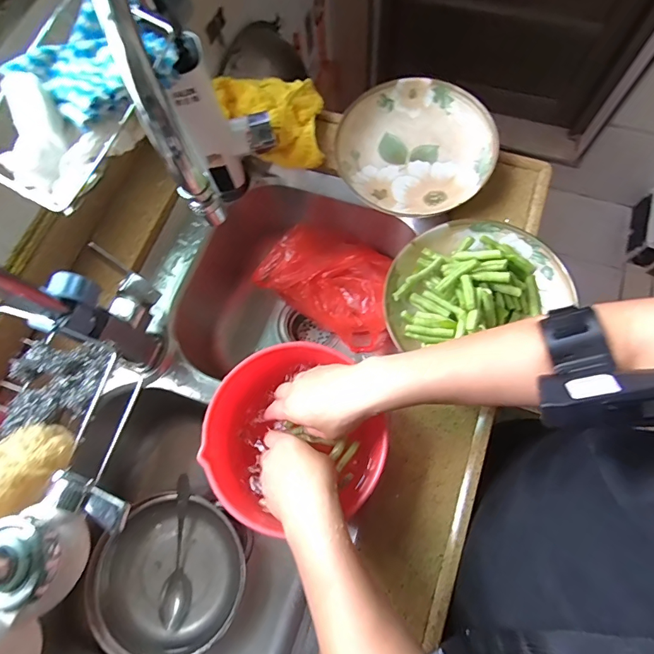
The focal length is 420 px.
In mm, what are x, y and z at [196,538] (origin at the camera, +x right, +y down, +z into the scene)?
(-189, 305, 604)

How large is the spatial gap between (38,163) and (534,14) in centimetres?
122.3

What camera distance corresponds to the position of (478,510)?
419mm

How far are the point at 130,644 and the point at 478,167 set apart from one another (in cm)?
75.5

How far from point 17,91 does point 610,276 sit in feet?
4.958

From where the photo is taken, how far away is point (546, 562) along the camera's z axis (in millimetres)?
282

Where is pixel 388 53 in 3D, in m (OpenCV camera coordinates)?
(0.185, -0.823, 1.261)

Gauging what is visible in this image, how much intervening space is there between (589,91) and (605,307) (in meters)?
1.286

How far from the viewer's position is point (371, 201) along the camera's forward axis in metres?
0.516

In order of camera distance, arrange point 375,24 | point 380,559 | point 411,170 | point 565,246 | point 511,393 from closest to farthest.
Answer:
1. point 511,393
2. point 380,559
3. point 411,170
4. point 375,24
5. point 565,246

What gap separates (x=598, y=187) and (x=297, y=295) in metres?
1.236

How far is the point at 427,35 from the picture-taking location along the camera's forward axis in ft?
3.866

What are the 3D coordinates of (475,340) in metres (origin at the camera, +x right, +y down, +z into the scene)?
(0.116, 0.011, 0.328)

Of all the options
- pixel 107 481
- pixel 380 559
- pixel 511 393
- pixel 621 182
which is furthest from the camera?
pixel 621 182

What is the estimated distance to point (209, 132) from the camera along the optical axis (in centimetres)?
48.3

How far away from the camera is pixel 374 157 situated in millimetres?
552

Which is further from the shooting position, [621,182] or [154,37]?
[621,182]

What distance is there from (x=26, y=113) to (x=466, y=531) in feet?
1.758

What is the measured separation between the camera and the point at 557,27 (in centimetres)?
105.5

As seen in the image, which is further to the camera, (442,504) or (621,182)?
(621,182)

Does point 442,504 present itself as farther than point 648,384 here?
Yes

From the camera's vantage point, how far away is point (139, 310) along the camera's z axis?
47.2 centimetres

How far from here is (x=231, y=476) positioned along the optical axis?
411 millimetres
